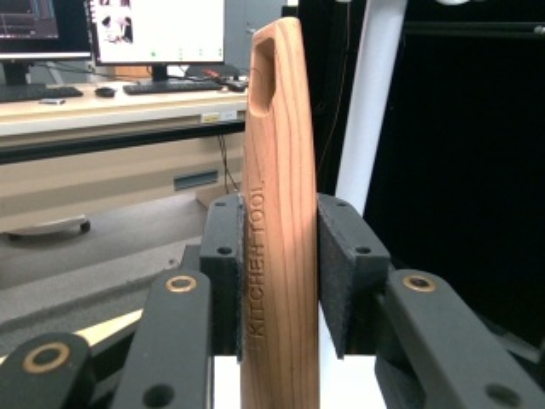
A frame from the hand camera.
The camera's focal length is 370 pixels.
Figure out whether point <268, 128> or point <477, 261> is nearer the camera.
That's point <268, 128>.
Figure out whether point <322, 62> or point <34, 164> is nearer the camera.
That's point <34, 164>.
From this vantage point, how far off is point <45, 207>?
4.2 feet.
How far into the scene is point <498, 288>, counting from the camera?
It's 4.1 feet away.
How much distance separates the camera from point <38, 16>?
I'd estimate 4.4 feet.
Estimate how far point <38, 16> lies from point <498, 288> in the physical scene.
About 6.3 feet apart.
Kindly provide the distance between point <34, 164> and point <268, 128>.
Looks like 4.6 feet.
